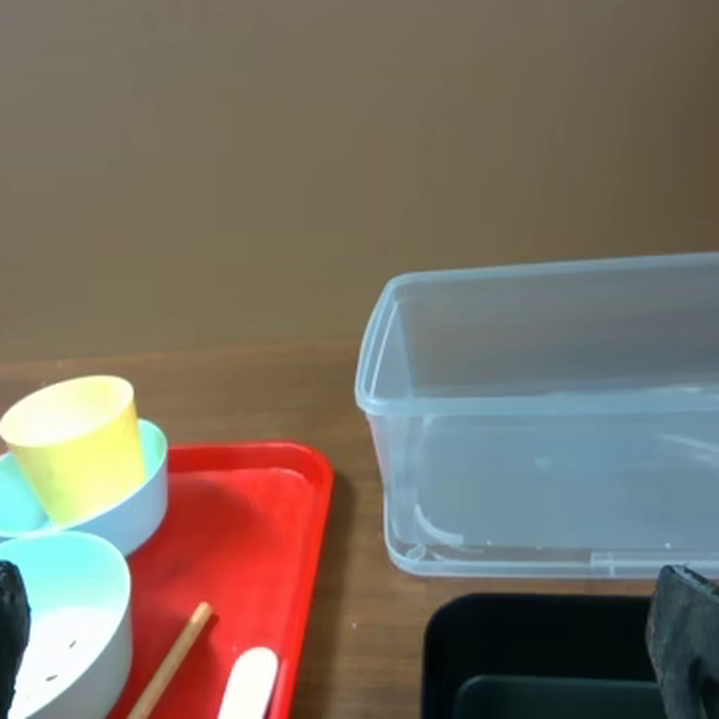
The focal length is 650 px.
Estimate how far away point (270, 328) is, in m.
0.64
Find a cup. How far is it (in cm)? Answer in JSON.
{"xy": [70, 428], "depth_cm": 36.6}
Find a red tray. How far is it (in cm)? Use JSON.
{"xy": [230, 556], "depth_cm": 37.3}
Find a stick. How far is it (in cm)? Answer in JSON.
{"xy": [198, 618], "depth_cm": 32.5}
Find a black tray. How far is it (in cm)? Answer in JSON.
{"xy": [532, 656], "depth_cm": 27.2}
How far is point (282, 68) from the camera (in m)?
0.53
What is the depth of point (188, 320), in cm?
65.0
